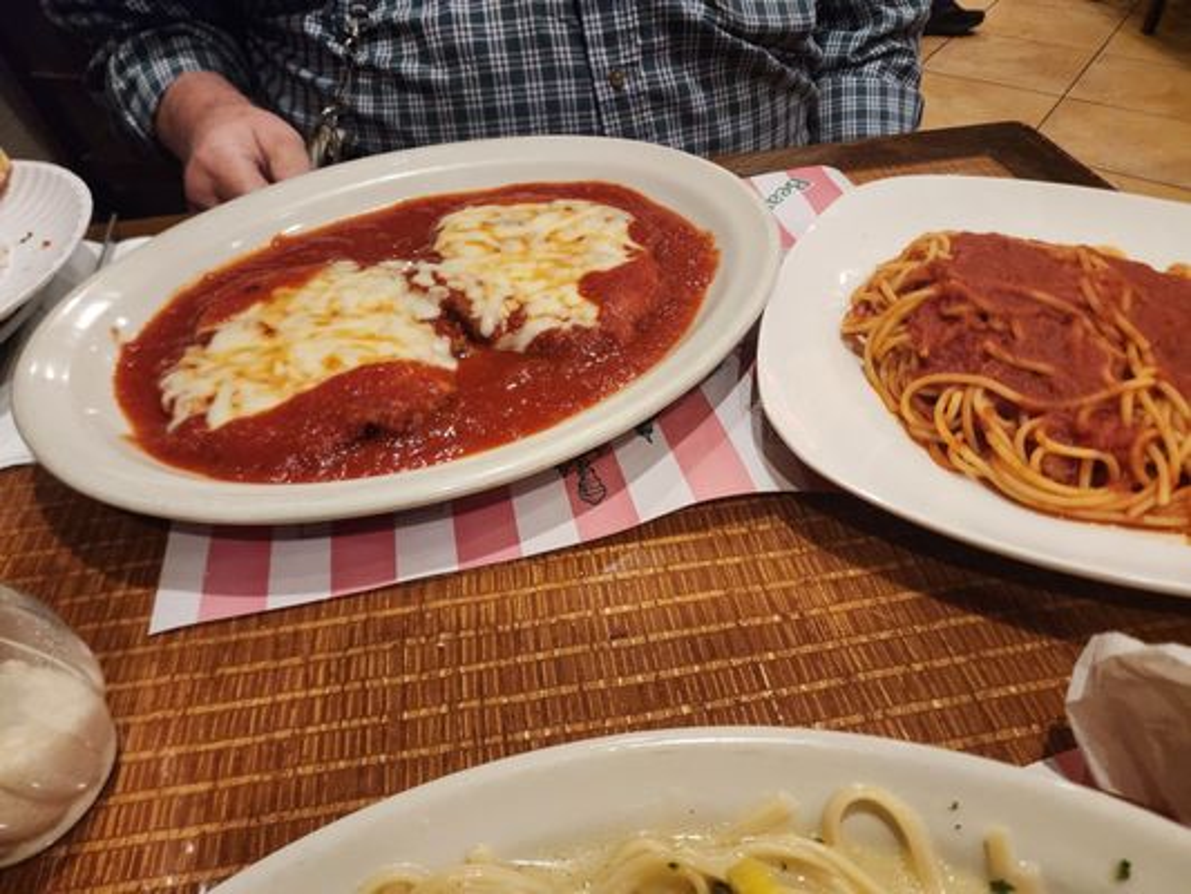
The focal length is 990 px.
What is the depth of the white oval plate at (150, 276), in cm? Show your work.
Edge pixels: (14, 425), (780, 237)
True span ≈ 37.3 cm
Span in the image = √((780 - 14)² + (425 - 237)²) = 789 px
Depth = focal length · true span / span in the image = 990 · 37.3 / 789 = 46.8 cm
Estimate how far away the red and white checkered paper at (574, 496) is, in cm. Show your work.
Edge pixels: (153, 603), (848, 180)
True span ≈ 34.3 cm
Span in the image = √((848 - 153)² + (603 - 180)²) = 814 px
Depth = focal length · true span / span in the image = 990 · 34.3 / 814 = 41.7 cm
